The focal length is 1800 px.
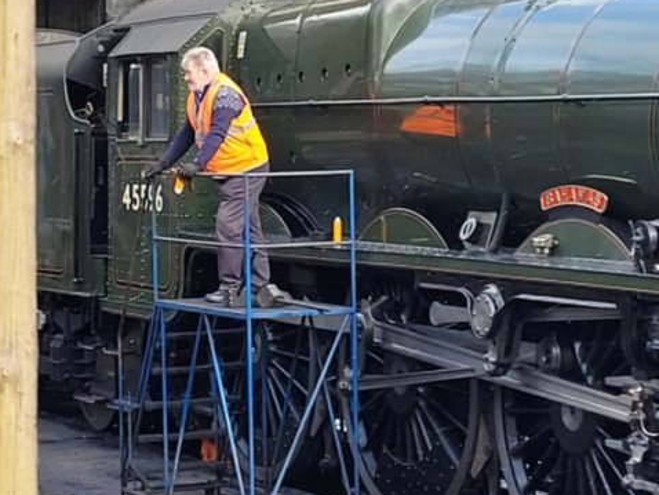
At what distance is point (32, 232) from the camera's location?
4130 mm

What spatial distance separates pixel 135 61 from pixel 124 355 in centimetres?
197

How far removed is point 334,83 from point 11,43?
20.9 ft

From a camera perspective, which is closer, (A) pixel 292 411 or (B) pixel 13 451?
(B) pixel 13 451

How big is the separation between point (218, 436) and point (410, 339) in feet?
5.13

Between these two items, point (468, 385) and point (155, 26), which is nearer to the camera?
point (468, 385)

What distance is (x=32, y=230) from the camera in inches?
163

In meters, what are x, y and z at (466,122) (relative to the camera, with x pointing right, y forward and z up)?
(0.70, 9.18, 0.64)

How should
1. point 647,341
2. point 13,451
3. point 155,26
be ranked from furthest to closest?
point 155,26, point 647,341, point 13,451

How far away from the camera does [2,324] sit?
4.08m

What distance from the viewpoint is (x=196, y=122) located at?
1025cm

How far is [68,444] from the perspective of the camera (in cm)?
1267

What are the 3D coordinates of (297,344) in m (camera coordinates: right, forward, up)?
(-0.19, 10.63, -0.57)

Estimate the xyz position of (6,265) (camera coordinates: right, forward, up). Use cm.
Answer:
(-73, 407, -4)

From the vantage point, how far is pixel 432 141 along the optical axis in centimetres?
949

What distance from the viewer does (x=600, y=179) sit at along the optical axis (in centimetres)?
847

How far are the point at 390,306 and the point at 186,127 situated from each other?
158 centimetres

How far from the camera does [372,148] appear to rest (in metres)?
10.0

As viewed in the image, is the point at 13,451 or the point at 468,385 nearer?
the point at 13,451

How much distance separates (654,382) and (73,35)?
784cm

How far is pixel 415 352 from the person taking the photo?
9713 millimetres

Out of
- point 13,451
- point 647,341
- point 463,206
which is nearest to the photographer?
point 13,451

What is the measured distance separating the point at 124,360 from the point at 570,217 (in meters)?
4.30
